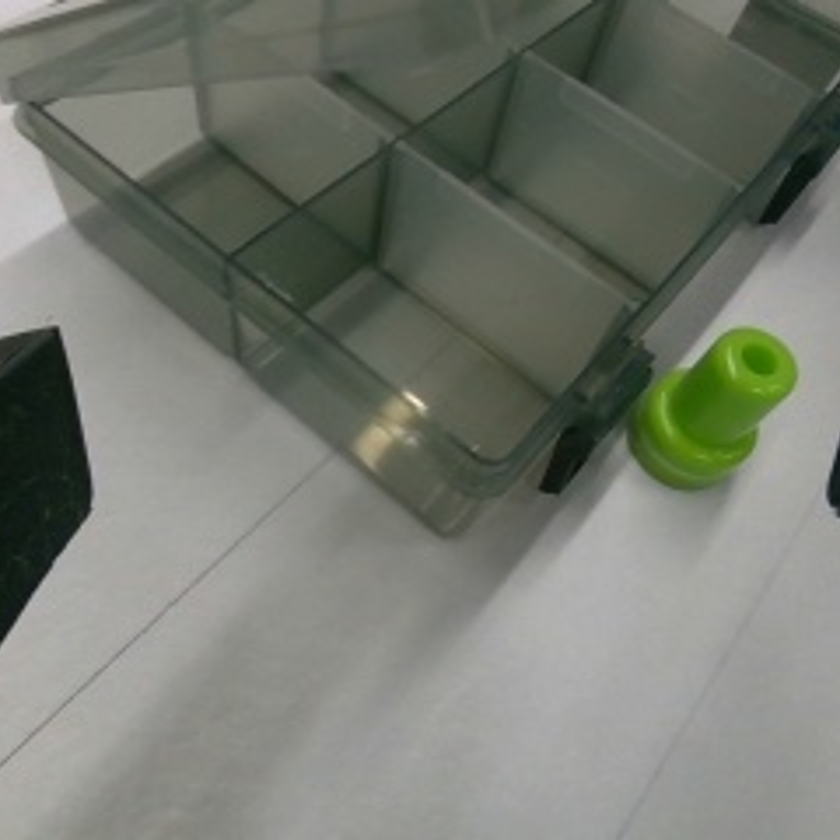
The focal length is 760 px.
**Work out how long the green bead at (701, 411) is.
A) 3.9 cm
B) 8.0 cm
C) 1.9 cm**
A

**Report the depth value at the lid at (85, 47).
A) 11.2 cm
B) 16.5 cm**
B

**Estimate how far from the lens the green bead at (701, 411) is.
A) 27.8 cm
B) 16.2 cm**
B

